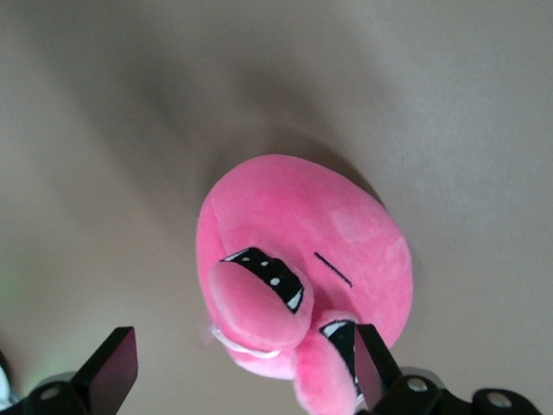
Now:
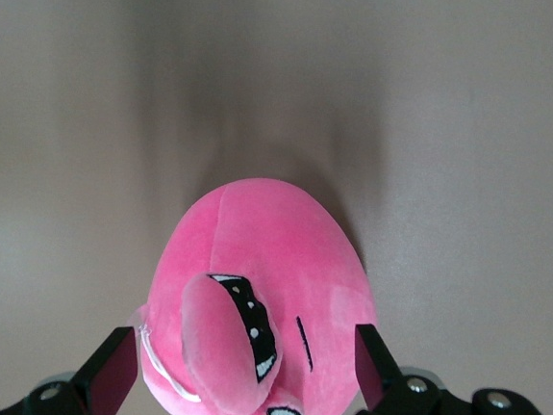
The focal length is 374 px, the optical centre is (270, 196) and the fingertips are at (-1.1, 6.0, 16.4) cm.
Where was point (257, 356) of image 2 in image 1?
[284, 296]
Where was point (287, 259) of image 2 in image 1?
[281, 215]
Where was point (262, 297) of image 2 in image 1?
[276, 253]
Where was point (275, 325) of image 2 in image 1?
[297, 268]
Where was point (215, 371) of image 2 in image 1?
[251, 320]
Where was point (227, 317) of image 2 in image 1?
[243, 281]
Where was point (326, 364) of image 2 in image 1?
[362, 274]
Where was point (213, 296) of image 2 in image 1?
[226, 272]
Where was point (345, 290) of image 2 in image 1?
[344, 210]
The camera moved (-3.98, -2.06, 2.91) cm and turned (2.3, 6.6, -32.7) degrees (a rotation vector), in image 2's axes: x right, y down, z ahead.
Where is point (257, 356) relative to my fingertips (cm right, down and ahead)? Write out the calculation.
In image 1: (284, 296)
Lens distortion: small
Corrected for the turn = (284, 296) rotated by (-2.3, -6.6, 32.7) degrees = (181, 292)
Parallax in x = 181 - 257 = -76 px
Pixels from centre = 181 - 270 = -89 px
Depth = (focal length × move right - pixels from centre × move ahead) / parallax = (374 × (-3.98) - (-89) × 2.91) / (-76) = (-1488.52 - (-258.99)) / (-76) = -1229.53 / (-76) = 16.2 cm
Right of the camera = (x - centre x) × depth / focal length = (257 - 270) × 16.2 / 374 = -0.6 cm
Down from the camera = (y - centre y) × depth / focal length = (356 - 196) × 16.2 / 374 = 6.9 cm
From the fingertips = (right, down, depth) - fingertips = (-0.6, 6.9, 16.2) - (-1.1, 6.0, 16.4) = (0.5, 0.9, -0.2) cm
Between the fingers? maybe
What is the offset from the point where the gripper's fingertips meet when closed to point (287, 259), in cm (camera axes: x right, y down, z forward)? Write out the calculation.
In image 1: (281, 215)
Lens distortion: small
Corrected for the turn = (281, 215) rotated by (-2.3, -6.6, 32.7) degrees = (224, 220)
Parallax in x = 224 - 287 = -63 px
Pixels from centre = 224 - 270 = -46 px
Depth = (focal length × move right - pixels from centre × move ahead) / parallax = (374 × (-3.98) - (-46) × 2.91) / (-63) = (-1488.52 - (-133.86)) / (-63) = -1354.66 / (-63) = 21.5 cm
Right of the camera = (x - centre x) × depth / focal length = (287 - 270) × 21.5 / 374 = 1.0 cm
Down from the camera = (y - centre y) × depth / focal length = (259 - 196) × 21.5 / 374 = 3.6 cm
From the fingertips = (right, down, depth) - fingertips = (1.0, 3.6, 21.5) - (-1.1, 6.0, 16.4) = (2.1, -2.4, 5.1) cm
Between the fingers? no
